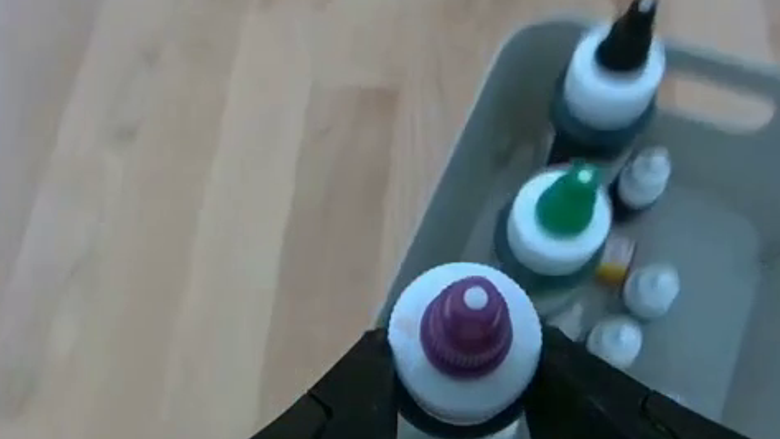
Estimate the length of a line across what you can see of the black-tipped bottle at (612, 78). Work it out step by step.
Actual size ≈ 2.8 cm
Opposite edges: (567, 66), (656, 91)
Size in pixels = √((656 - 567)² + (91 - 66)²) = 92 px
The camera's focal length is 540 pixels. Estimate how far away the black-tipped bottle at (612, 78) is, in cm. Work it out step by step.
Distance from the camera = focal length × actual size / size in pixels = 540 × 2.8 / 92 = 16.4 cm
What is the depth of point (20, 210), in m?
0.285
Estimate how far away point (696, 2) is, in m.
0.279
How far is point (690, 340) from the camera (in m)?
0.227
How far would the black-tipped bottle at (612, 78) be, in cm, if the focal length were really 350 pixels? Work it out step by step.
Distance from the camera = focal length × actual size / size in pixels = 350 × 2.8 / 92 = 10.7 cm
